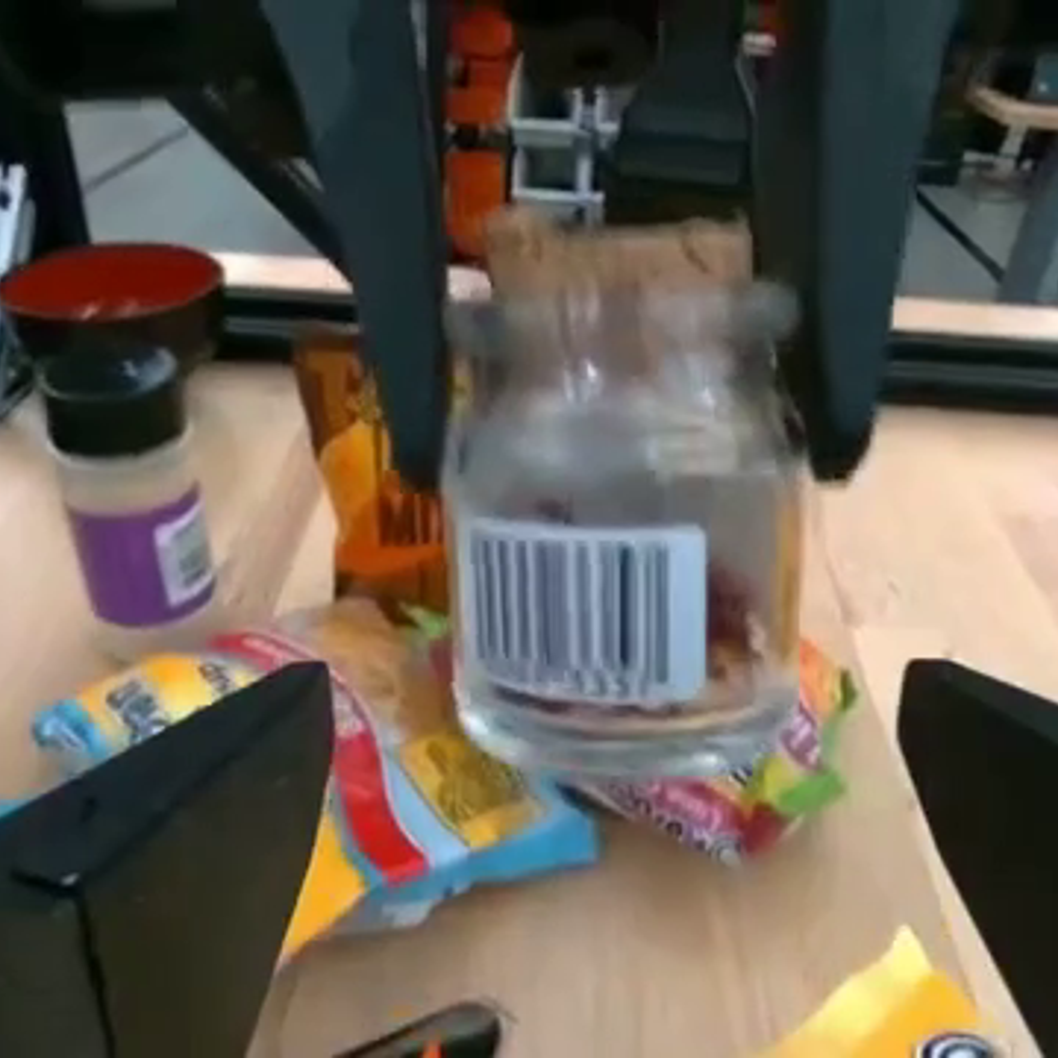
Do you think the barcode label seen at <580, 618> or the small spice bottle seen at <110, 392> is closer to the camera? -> The barcode label.
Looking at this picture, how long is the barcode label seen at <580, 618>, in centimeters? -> Approximately 2.5 cm.
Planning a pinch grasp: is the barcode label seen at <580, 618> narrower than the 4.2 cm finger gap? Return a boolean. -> True
